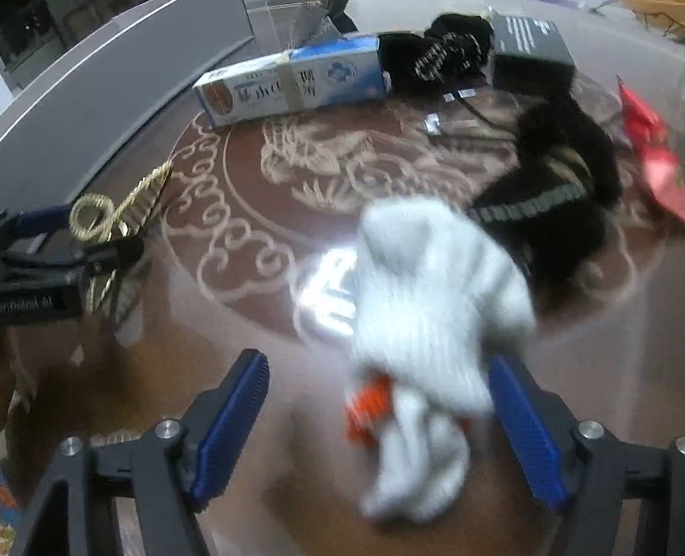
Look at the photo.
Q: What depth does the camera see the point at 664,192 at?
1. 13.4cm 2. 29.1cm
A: 1
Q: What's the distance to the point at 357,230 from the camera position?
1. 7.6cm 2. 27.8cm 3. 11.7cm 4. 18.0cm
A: 4
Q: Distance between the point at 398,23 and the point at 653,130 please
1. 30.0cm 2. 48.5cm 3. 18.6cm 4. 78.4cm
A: 1
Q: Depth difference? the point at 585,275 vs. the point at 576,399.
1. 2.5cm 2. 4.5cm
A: 1
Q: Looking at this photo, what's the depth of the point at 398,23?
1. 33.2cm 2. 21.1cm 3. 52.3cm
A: 1
